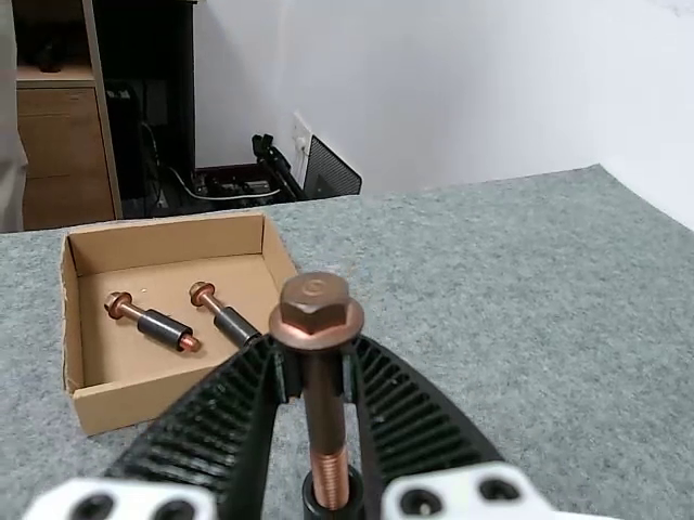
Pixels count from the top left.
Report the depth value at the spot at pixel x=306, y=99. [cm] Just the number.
134.8
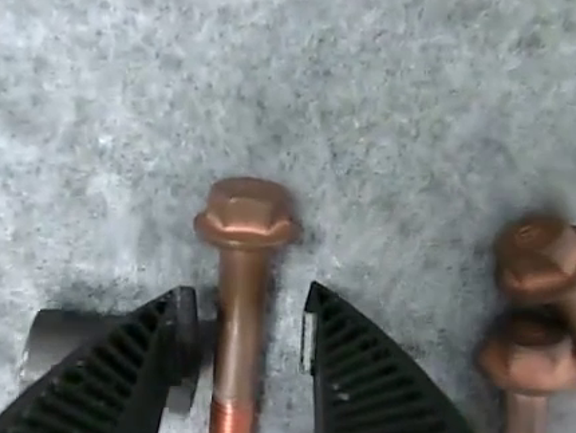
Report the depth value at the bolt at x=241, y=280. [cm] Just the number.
12.7
